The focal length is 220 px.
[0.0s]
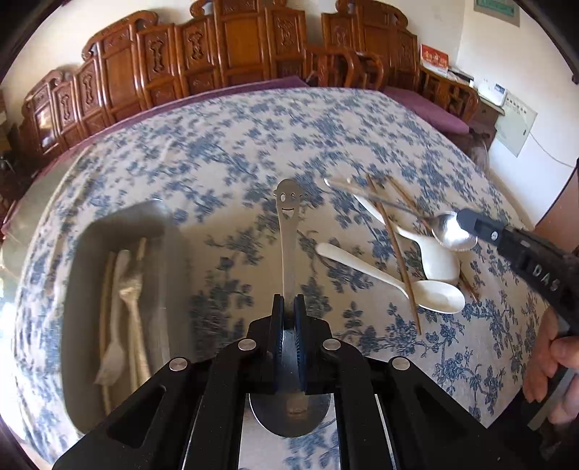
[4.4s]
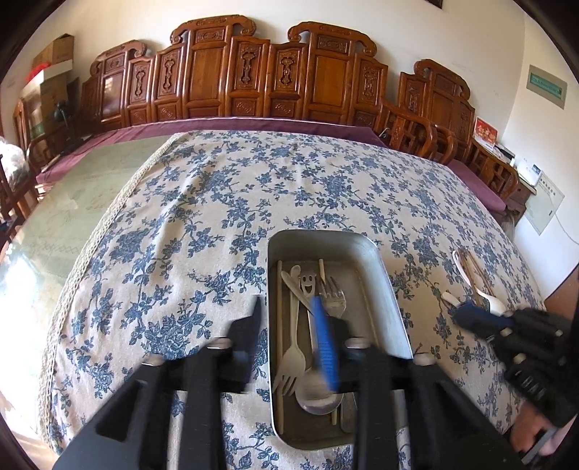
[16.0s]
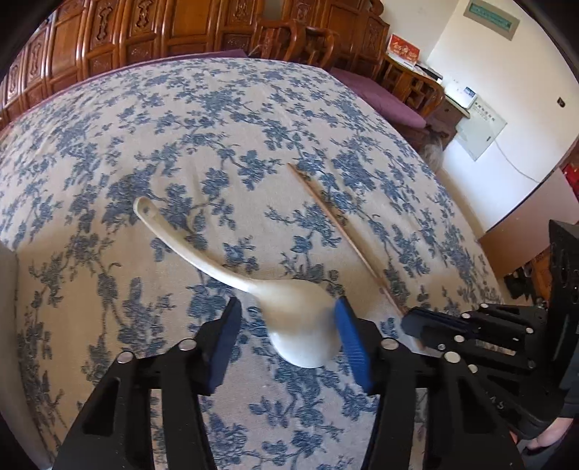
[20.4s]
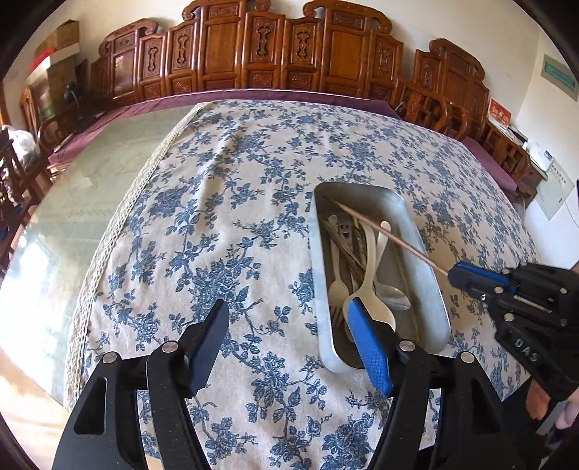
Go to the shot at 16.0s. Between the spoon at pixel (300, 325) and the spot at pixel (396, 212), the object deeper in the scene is the spot at pixel (396, 212).
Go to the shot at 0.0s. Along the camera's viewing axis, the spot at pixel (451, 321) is 0.167 m out.
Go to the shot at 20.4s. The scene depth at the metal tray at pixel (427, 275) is 0.204 m.
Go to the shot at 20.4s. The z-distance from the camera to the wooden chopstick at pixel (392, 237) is 0.240 m.
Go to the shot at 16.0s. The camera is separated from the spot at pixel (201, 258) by 0.140 m.
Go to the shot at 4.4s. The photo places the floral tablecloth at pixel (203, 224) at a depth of 0.308 m.
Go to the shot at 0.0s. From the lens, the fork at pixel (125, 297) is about 0.158 m away.
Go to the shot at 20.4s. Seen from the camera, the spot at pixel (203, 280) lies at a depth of 0.231 m.
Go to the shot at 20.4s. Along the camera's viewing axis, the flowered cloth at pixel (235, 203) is 0.303 m out.
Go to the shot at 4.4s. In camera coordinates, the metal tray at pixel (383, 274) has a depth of 0.217 m.
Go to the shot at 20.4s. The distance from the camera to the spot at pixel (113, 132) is 0.469 m.
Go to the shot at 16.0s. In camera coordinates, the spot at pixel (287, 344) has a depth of 0.116 m.
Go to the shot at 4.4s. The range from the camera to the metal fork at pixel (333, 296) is 0.233 m.
